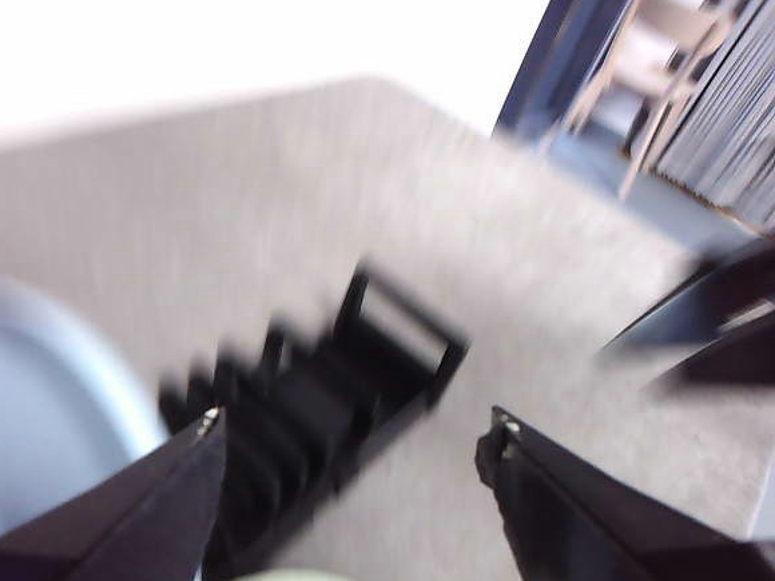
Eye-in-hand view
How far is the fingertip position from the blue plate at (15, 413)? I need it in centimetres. 25.1
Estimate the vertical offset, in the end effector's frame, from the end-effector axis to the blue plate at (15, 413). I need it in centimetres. down by 8.5
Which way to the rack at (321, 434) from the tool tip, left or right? left
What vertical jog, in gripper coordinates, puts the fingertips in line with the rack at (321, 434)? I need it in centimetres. down by 15.0
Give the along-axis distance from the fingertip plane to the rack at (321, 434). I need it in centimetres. 24.2
